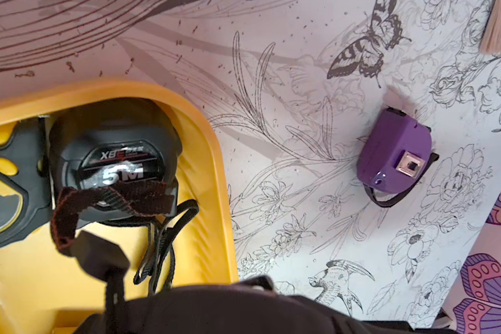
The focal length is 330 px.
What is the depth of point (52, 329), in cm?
23.9
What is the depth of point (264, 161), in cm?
27.0
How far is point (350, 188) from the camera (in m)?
0.328
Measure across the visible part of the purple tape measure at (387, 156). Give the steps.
Physical span ≈ 6.4 cm
Endpoints: (364, 145), (422, 173)
Apparent span = √((422 - 364)² + (173 - 145)²) = 64 px
